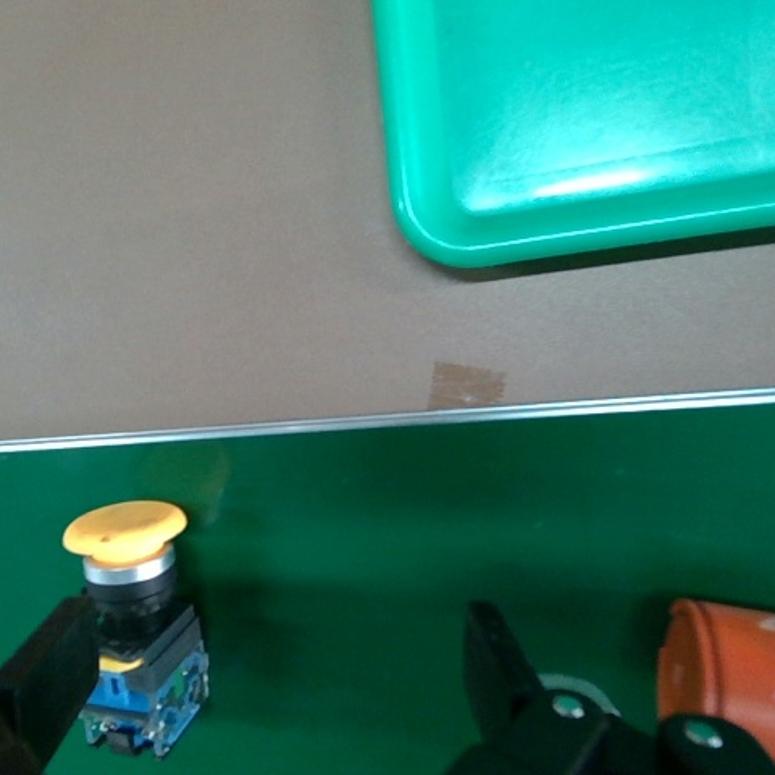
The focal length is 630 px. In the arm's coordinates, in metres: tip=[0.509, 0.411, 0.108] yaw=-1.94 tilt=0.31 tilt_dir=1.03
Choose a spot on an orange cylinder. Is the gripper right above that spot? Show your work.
Orange cylinder: at (756, 669)
Going straight down, the gripper lands at: (334, 562)
Gap right in the picture: about 0.112 m
Gap up in the picture: about -0.007 m
Picture right, in the arm's axes = (cos(yaw), sin(yaw)) = (cos(-1.94), sin(-1.94)) = (-0.361, -0.933)
Picture up, in the arm's axes = (-sin(yaw), cos(yaw)) = (0.933, -0.361)
Move = gap right * picture right + gap up * picture up = 0.112 * (-0.361, -0.933) + (-0.007) * (0.933, -0.361) = (-0.047, -0.102) m
Target = tip + move = (0.509, 0.411) + (-0.047, -0.102) = (0.462, 0.309) m
Length of the move = sqrt((-0.047)^2 + (-0.102)^2) = 0.112 m
Lined up (within 0.02 m)? 0.112 >= 0.02, so no
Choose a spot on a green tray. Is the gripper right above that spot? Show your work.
Green tray: at (556, 128)
Going straight down, the gripper lands at: (334, 562)
Gap right in the picture: about 0.072 m
Gap up in the picture: about 0.153 m
Picture right, in the arm's axes = (cos(yaw), sin(yaw)) = (cos(-1.94), sin(-1.94)) = (-0.361, -0.933)
Picture up, in the arm's axes = (-sin(yaw), cos(yaw)) = (0.933, -0.361)
Move = gap right * picture right + gap up * picture up = 0.072 * (-0.361, -0.933) + 0.153 * (0.933, -0.361) = (0.117, -0.122) m
Target = tip + move = (0.509, 0.411) + (0.117, -0.122) = (0.626, 0.289) m
Length of the move = sqrt(0.117^2 + (-0.122)^2) = 0.169 m
Lined up (within 0.02 m)? 0.169 >= 0.02, so no
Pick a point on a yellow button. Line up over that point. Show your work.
Yellow button: at (121, 533)
Going straight down, the gripper lands at: (334, 562)
Gap right in the picture: about -0.062 m
Gap up in the picture: about 0.014 m
Picture right, in the arm's axes = (cos(yaw), sin(yaw)) = (cos(-1.94), sin(-1.94)) = (-0.361, -0.933)
Picture up, in the arm's axes = (-sin(yaw), cos(yaw)) = (0.933, -0.361)
Move = gap right * picture right + gap up * picture up = -0.062 * (-0.361, -0.933) + 0.014 * (0.933, -0.361) = (0.035, 0.053) m
Target = tip + move = (0.509, 0.411) + (0.035, 0.053) = (0.544, 0.464) m
Length of the move = sqrt(0.035^2 + 0.053^2) = 0.064 m
Lined up before moving (within 0.02 m)? 0.064 >= 0.02, so no
